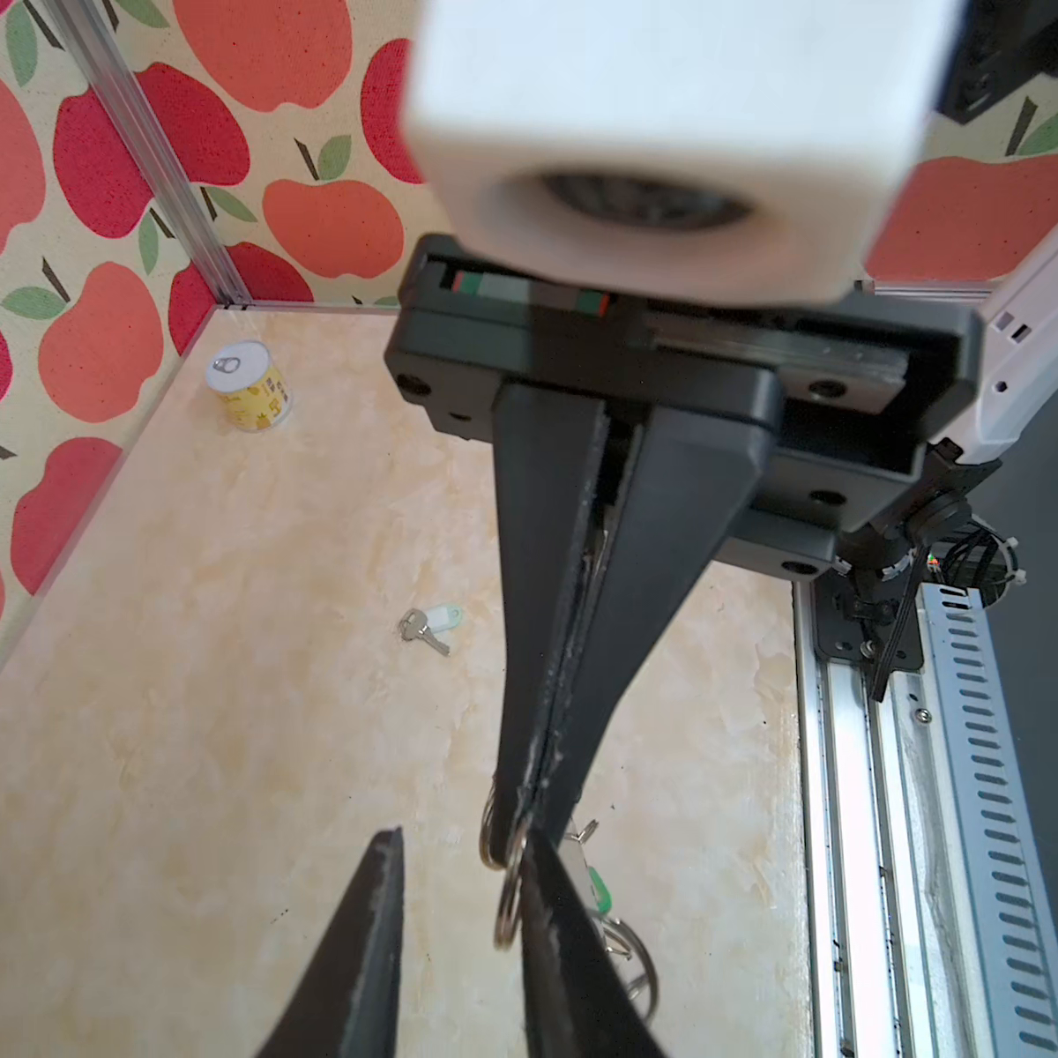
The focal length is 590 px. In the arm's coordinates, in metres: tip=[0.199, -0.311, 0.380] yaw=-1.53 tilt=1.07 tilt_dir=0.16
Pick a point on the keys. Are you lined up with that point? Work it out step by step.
Keys: at (431, 624)
Where the gripper would land if lowered straight down: (566, 924)
Error right in the image ≈ -0.096 m
Error up in the image ≈ 0.209 m
Image right, in the arm's axes = (cos(yaw), sin(yaw)) = (cos(-1.53), sin(-1.53)) = (0.041, -0.999)
Image up, in the arm's axes = (-sin(yaw), cos(yaw)) = (0.999, 0.041)
Move = error right × image right + error up × image up = -0.096 × (0.041, -0.999) + 0.209 × (0.999, 0.041) = (0.205, 0.104) m
Goal = tip + move = (0.199, -0.311) + (0.205, 0.104) = (0.404, -0.207) m
Length of the move = √(0.205² + 0.104²) = 0.230 m
Lined up (within 0.02 m)? 0.230 ≥ 0.02, so no
